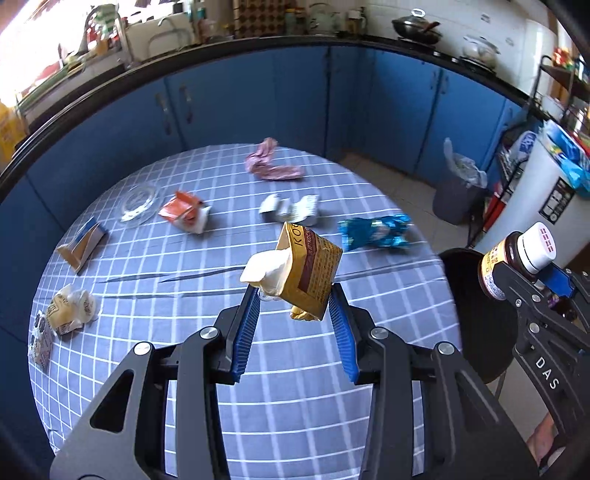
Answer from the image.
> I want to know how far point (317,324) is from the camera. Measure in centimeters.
17.9 centimeters
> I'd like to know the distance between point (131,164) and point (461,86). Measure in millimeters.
1362 millimeters
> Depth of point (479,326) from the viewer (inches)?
12.2 inches
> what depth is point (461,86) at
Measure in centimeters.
70.5 centimeters
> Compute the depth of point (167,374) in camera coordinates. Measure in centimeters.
6.2 centimeters
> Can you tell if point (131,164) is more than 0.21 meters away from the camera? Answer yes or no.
yes
